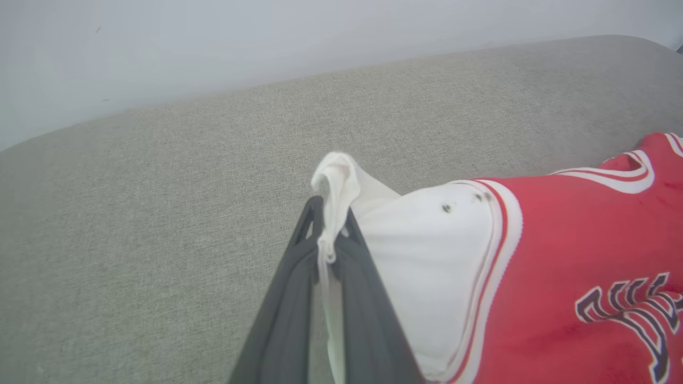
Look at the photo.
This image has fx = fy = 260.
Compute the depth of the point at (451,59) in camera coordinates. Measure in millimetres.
350 mm
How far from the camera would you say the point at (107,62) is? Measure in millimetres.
384 mm
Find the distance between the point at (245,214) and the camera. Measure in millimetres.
211 mm
